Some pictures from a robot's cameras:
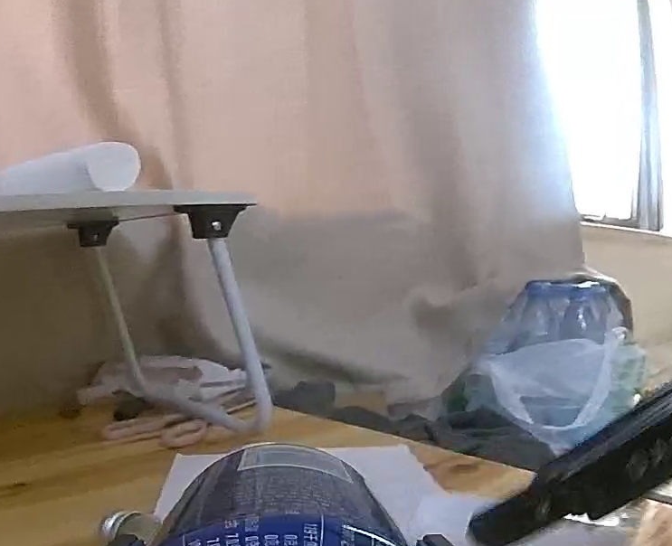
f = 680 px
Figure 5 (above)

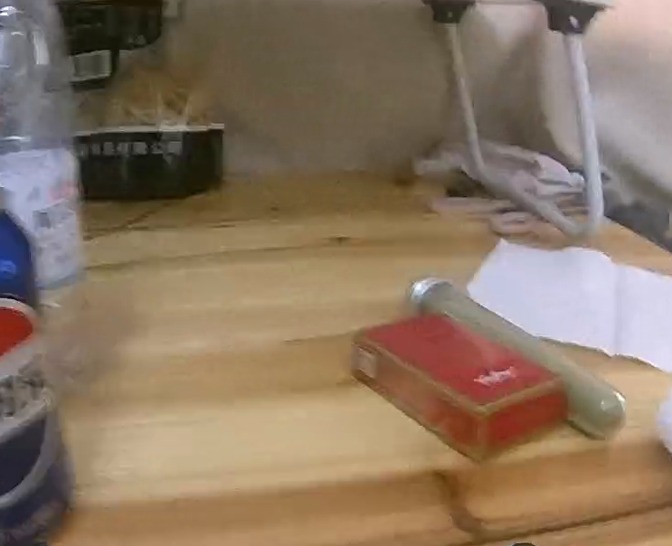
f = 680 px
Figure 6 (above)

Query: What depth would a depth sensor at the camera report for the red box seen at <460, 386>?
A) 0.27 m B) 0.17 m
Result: A
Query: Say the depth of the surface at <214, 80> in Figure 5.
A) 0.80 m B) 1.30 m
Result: A
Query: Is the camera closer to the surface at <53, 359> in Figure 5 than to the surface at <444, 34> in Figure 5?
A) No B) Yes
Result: B
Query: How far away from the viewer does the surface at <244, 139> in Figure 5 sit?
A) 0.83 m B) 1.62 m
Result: A
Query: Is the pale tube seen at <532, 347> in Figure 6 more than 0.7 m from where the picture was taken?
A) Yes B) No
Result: B
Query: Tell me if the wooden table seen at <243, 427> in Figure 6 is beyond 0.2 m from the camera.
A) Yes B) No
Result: A
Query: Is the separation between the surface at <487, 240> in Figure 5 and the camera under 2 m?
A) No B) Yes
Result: B
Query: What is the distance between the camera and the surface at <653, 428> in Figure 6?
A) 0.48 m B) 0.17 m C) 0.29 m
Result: C
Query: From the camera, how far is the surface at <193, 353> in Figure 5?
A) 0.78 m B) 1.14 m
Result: A
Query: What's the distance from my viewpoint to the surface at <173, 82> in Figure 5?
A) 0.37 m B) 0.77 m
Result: B
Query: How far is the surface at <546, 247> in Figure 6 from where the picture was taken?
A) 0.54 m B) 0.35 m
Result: A
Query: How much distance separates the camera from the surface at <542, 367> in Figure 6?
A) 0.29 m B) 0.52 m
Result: A
